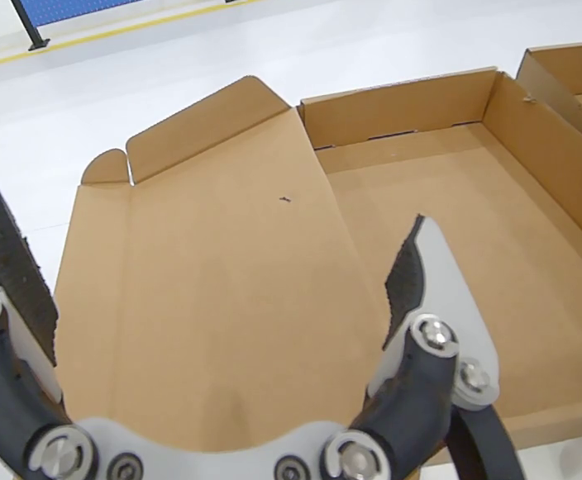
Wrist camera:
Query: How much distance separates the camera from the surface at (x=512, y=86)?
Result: Approx. 422 millimeters
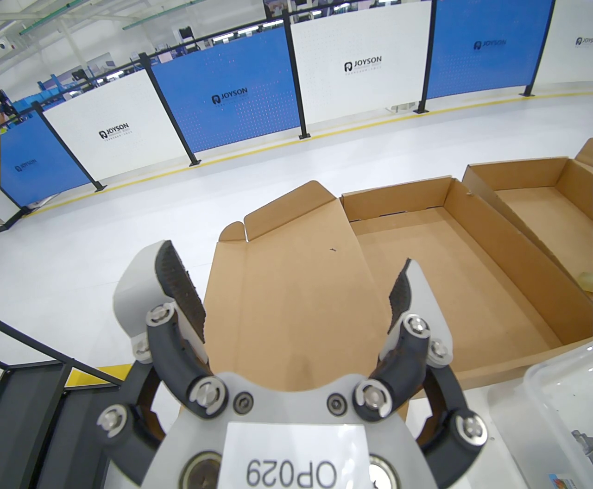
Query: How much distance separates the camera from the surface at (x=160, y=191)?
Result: Approx. 2262 millimeters
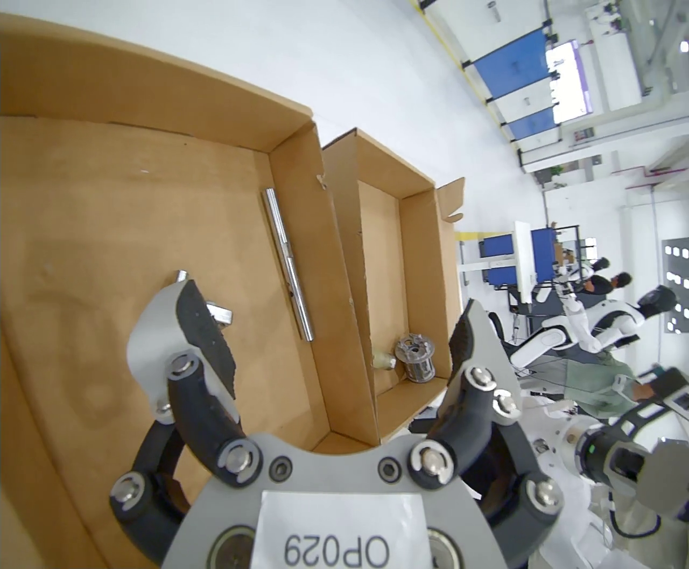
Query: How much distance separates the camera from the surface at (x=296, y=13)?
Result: Approx. 1186 millimeters
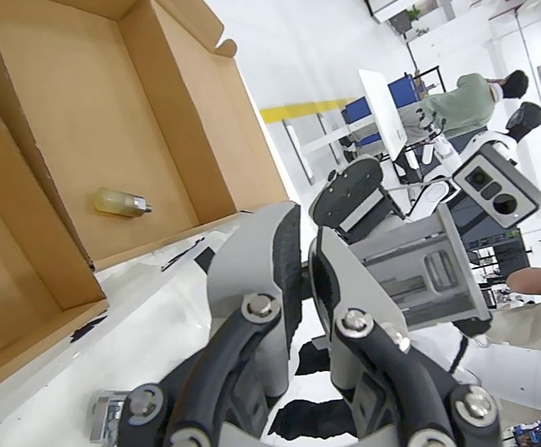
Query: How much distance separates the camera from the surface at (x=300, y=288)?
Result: Approx. 124 millimeters
